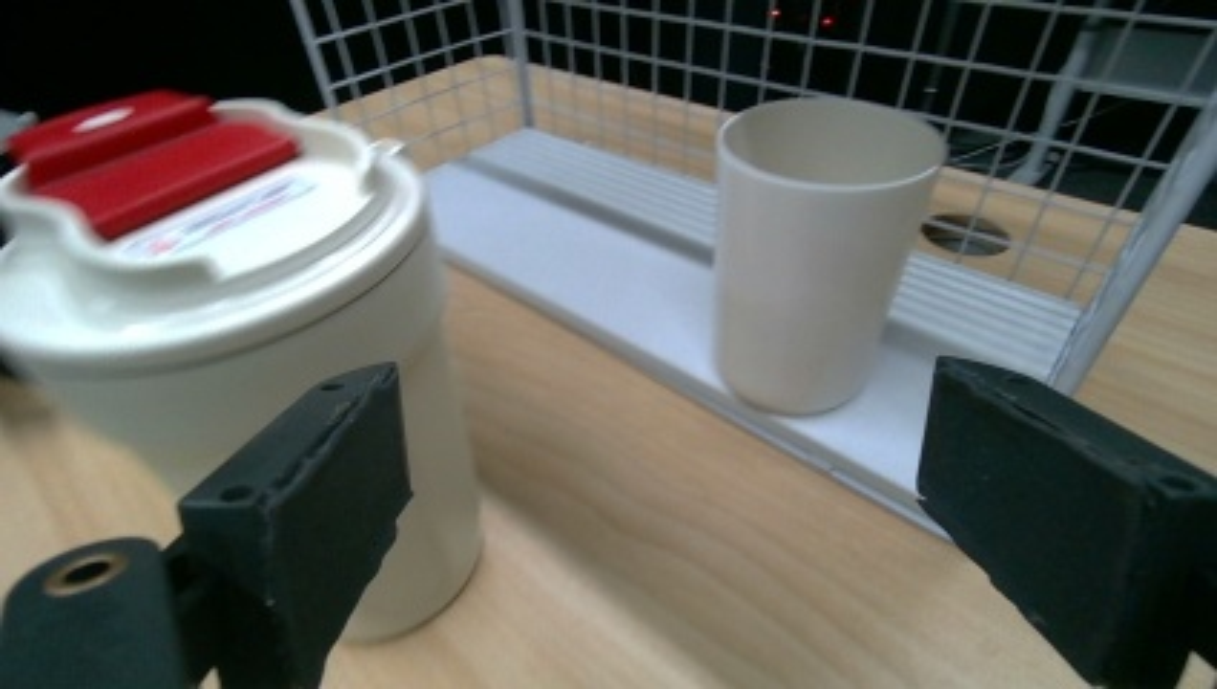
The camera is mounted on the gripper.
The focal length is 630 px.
I want the one farther from the camera, the beige cup @ (822, 251) or the lidded cup @ (231, 331).
the beige cup
Grasp planning: width of the beige cup @ (822, 251)? Round it.
6 centimeters
